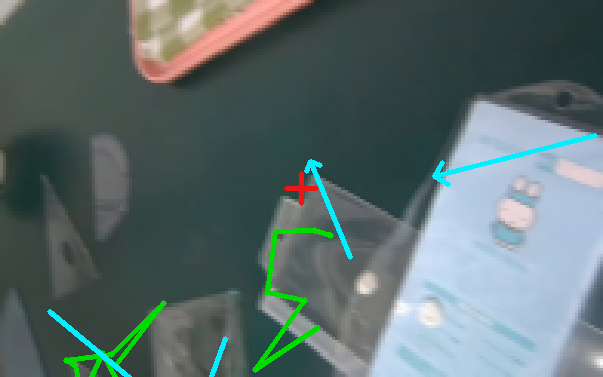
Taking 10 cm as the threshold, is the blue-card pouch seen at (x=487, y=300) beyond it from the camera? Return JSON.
{"answer": true}
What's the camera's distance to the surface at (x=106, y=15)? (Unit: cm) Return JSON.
{"answer_cm": 44.9}
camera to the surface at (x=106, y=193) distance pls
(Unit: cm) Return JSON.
{"answer_cm": 42.1}
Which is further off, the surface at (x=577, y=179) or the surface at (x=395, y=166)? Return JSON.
{"answer": "surface at (x=395, y=166)"}
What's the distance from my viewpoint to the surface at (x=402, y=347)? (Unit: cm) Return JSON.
{"answer_cm": 23.7}
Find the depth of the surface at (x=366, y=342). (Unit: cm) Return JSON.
{"answer_cm": 25.8}
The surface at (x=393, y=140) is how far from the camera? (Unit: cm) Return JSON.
{"answer_cm": 25.9}
